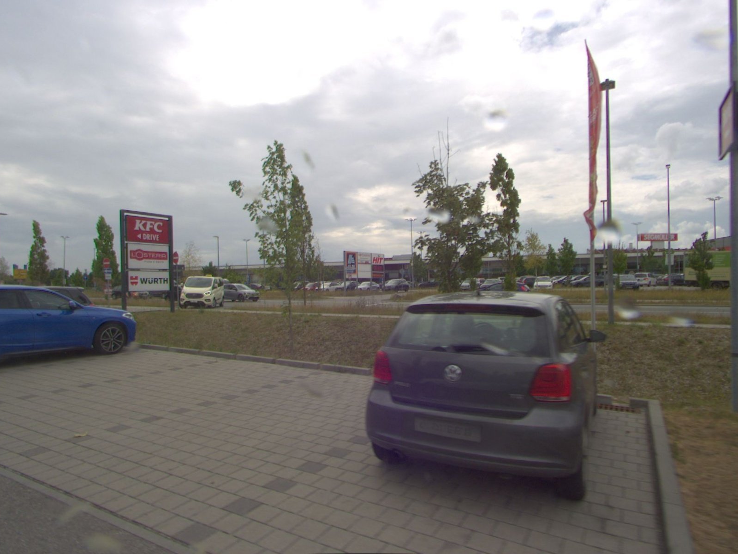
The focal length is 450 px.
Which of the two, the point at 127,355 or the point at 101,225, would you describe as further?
the point at 101,225

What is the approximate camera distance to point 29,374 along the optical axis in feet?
25.2

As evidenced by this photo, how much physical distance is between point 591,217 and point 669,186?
37.2 meters

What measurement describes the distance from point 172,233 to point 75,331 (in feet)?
41.6

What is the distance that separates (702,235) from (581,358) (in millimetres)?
43784

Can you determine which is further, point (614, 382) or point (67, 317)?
point (614, 382)

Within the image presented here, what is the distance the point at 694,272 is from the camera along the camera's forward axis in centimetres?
4203

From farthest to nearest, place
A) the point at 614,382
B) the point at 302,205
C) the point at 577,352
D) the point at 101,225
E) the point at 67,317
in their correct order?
1. the point at 101,225
2. the point at 302,205
3. the point at 614,382
4. the point at 67,317
5. the point at 577,352

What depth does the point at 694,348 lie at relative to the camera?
11.8 metres

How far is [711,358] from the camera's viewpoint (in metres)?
11.4

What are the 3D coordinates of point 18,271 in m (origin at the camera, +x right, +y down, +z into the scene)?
(-52.02, -0.81, 66.55)

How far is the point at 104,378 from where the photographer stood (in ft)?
24.3

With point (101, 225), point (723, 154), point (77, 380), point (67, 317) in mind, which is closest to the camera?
point (723, 154)

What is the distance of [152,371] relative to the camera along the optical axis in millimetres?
7998

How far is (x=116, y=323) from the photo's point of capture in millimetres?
10129

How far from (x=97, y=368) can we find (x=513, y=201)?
51.8ft

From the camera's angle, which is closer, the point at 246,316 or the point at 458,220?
the point at 458,220

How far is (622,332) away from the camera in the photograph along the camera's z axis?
12961 mm

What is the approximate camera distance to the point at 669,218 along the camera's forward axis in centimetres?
3935

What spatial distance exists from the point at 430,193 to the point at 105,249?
33.0 m

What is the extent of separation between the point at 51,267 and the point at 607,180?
4687 centimetres

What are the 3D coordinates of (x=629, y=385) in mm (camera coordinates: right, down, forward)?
(6440, 2565, 11235)

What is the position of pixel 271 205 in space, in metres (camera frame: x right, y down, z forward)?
(-3.19, -2.24, 14.78)
